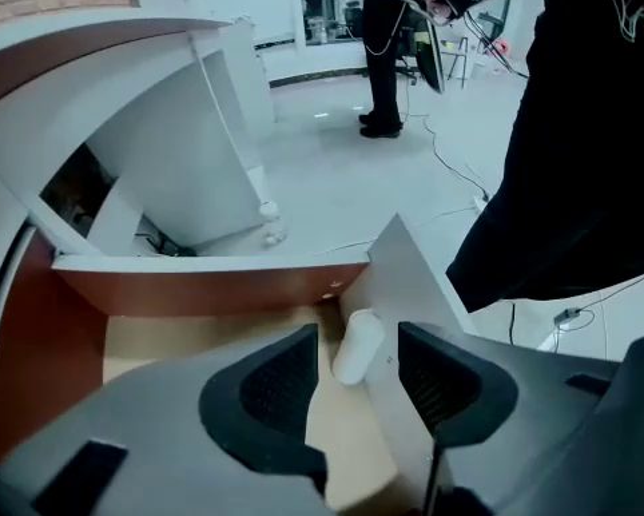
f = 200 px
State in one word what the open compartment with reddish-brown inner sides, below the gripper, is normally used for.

Storage

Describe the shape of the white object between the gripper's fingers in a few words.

Cylindrical with rounded edges

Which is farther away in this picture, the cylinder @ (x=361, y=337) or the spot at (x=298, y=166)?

the spot at (x=298, y=166)

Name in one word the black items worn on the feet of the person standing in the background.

Shoes

